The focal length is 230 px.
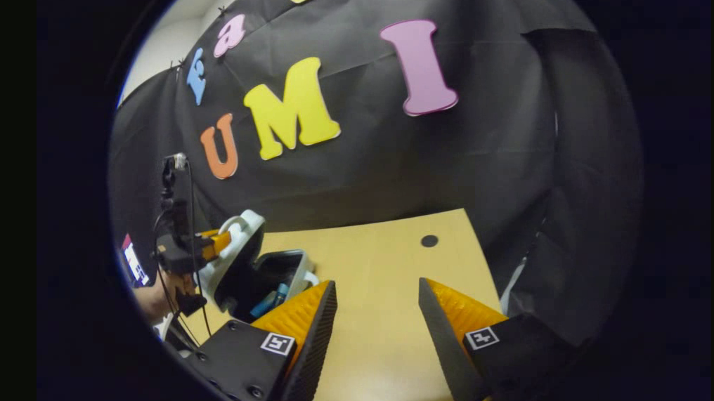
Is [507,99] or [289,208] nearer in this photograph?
[507,99]

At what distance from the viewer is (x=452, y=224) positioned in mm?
716

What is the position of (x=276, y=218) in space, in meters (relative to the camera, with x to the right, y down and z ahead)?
(-0.354, 0.089, 0.972)

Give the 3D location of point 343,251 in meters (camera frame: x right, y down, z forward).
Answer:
(-0.047, 0.195, 0.772)

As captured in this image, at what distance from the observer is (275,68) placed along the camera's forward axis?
65.7 cm

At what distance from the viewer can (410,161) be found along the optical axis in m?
0.723

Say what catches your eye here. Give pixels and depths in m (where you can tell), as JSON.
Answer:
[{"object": "table", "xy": [380, 320], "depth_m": 0.473}, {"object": "suitcase", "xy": [254, 272]}]

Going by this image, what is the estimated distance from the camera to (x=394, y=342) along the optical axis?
40.5 cm

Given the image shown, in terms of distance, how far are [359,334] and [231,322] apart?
0.471 meters

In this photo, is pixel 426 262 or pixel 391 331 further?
pixel 426 262

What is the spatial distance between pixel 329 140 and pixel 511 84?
65.2 centimetres

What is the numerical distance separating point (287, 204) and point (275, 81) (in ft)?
1.808

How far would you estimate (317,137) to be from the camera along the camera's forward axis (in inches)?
29.62

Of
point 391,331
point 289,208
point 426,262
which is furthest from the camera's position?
point 289,208

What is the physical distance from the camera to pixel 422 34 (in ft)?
1.642

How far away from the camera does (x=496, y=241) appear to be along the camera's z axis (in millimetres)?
829

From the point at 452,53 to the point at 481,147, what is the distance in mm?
356

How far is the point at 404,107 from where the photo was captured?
0.632m
